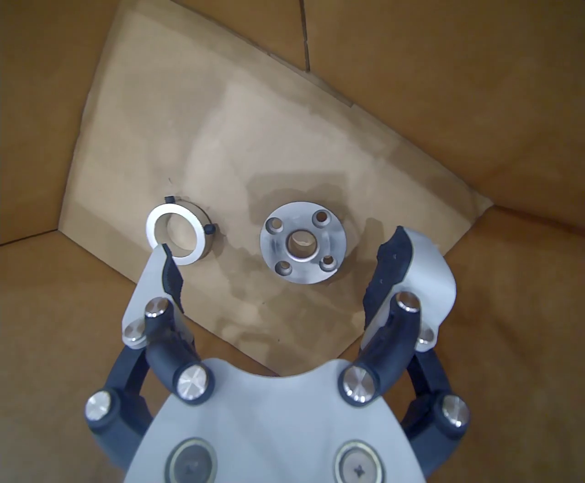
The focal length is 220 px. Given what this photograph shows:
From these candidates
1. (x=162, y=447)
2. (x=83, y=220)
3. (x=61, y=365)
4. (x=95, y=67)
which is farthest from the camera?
(x=83, y=220)

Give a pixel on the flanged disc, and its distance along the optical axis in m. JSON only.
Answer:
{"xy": [301, 243], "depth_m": 0.156}

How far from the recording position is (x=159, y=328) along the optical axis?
0.243 ft

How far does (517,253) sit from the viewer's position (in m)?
0.102

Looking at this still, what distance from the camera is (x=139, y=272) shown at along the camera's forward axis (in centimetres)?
19.7

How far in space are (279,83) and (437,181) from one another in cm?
12.1

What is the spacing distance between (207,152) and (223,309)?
5.18 inches

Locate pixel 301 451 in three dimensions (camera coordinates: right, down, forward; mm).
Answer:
(4, 50, 46)

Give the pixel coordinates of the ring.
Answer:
(178, 233)

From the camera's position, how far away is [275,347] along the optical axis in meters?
0.196

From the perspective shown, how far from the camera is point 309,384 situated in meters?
0.057

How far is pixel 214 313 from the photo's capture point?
196mm

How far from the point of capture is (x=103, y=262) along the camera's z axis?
0.657ft

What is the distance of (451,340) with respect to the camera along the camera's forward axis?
109 millimetres

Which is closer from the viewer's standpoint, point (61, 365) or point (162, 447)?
point (162, 447)

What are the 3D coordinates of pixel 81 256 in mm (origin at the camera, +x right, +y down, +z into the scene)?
(-187, 22, 192)

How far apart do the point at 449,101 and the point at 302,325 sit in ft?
0.575

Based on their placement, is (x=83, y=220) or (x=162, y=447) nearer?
(x=162, y=447)

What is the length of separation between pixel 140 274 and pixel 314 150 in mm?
186
